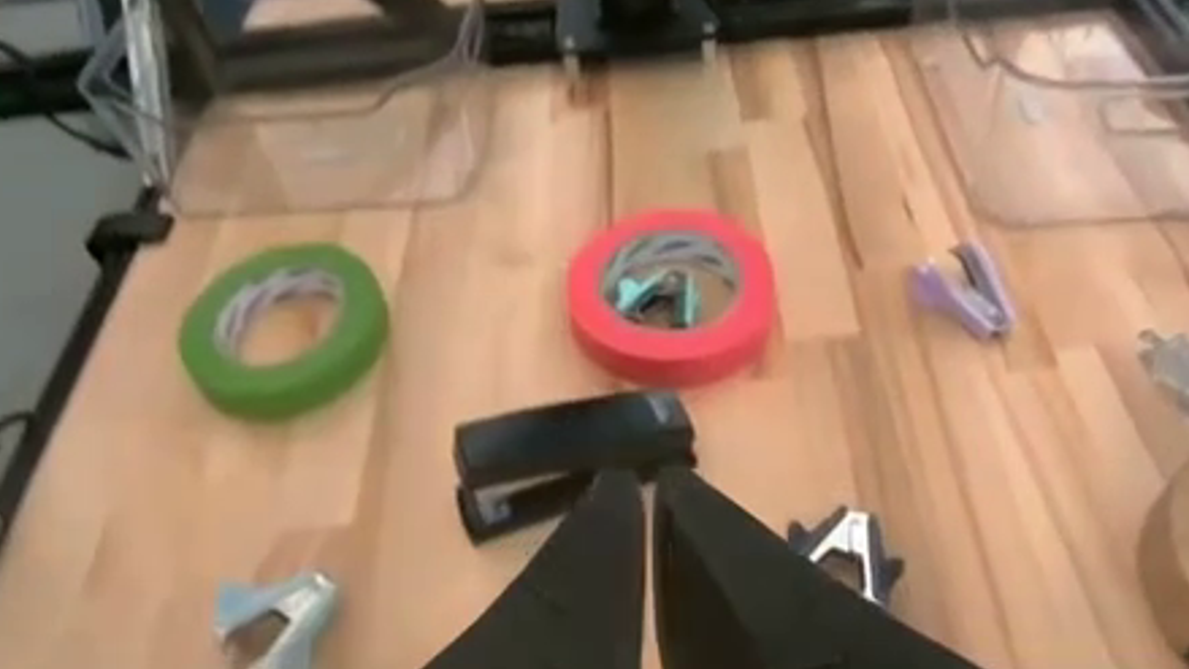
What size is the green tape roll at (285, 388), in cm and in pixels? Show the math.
Actual size ≈ 11.7 cm
Edge pixels: (193, 377), (378, 285)
Size in pixels = √((378 − 193)² + (377 − 285)²) = 207 px
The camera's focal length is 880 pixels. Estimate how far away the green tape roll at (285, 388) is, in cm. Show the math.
Depth = focal length × actual size ÷ size in pixels = 880 × 11.7 ÷ 207 = 49.7 cm
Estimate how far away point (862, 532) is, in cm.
39.8
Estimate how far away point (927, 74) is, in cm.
63.8
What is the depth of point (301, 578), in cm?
41.9
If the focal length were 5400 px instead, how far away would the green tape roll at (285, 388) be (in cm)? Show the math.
Depth = focal length × actual size ÷ size in pixels = 5400 × 11.7 ÷ 207 = 305.2 cm
